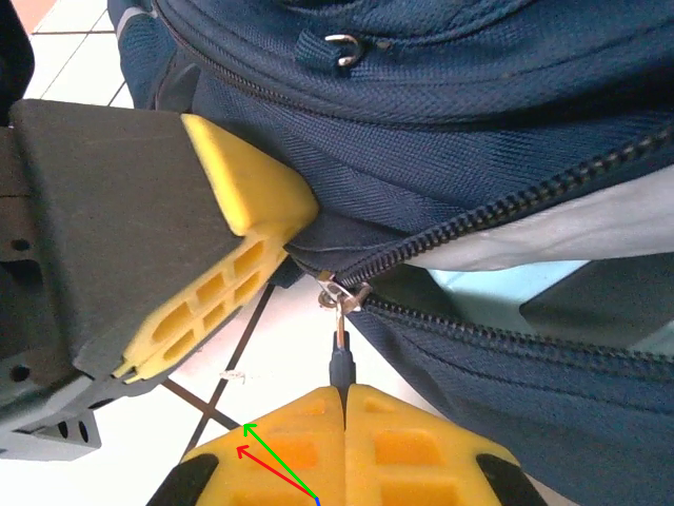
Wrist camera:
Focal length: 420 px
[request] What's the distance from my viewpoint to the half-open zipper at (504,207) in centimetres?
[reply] Roughly 7.5 cm.
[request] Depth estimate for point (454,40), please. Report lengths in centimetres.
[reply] Roughly 7.2 cm.
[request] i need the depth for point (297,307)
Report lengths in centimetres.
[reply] Roughly 16.4 cm.
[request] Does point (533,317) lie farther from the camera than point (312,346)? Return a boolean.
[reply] False
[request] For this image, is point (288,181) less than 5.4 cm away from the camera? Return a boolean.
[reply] False
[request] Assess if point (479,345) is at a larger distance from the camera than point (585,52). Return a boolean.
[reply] True
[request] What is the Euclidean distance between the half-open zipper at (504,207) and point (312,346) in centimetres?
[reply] Roughly 9.8 cm.
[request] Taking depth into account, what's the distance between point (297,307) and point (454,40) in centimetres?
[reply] Roughly 11.4 cm.
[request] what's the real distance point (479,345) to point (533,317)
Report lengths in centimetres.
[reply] Roughly 2.2 cm.
